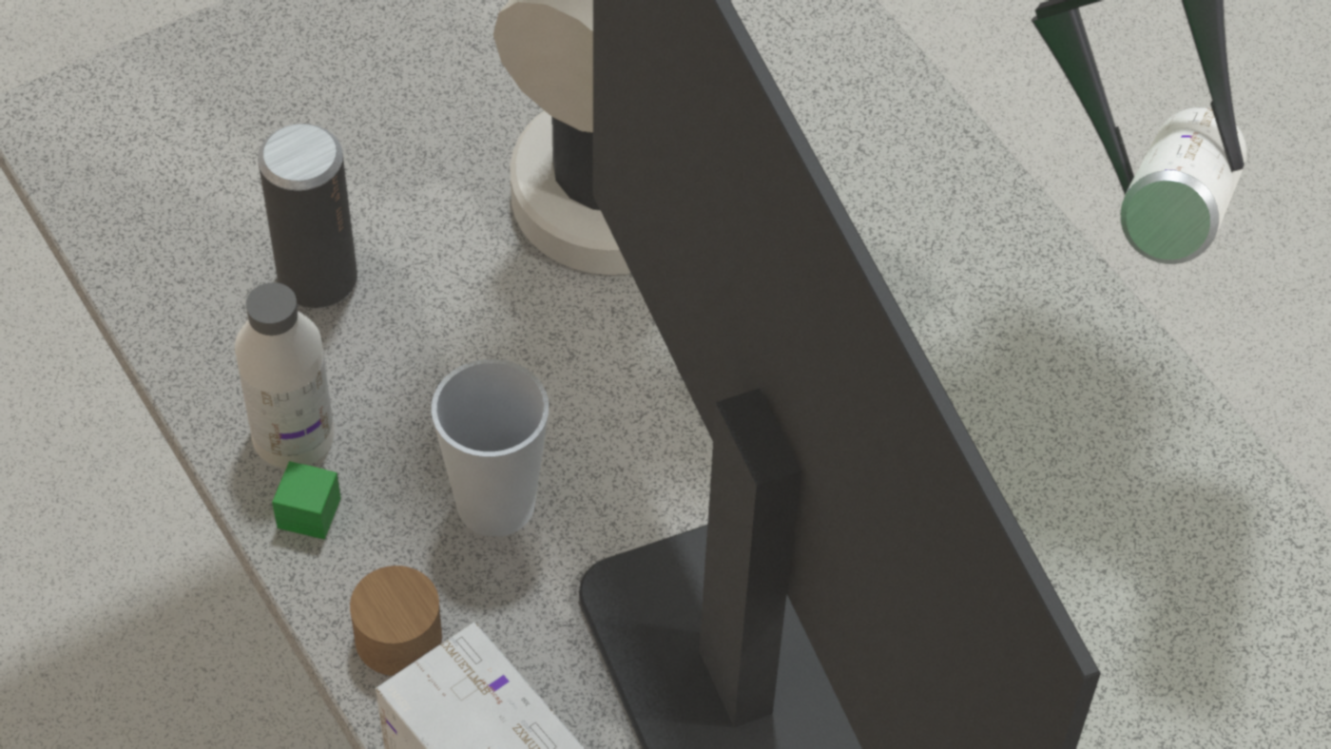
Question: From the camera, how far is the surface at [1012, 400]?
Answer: 1.74 metres

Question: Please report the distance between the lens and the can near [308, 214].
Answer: 1.69 metres

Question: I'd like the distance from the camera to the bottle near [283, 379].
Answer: 1.62 metres

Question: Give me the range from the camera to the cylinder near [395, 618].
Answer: 1.60 metres

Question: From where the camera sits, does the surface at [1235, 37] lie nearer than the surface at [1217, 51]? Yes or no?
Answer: No

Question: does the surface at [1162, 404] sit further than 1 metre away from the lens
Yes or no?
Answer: Yes

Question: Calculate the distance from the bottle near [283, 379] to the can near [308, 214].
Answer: 0.12 metres

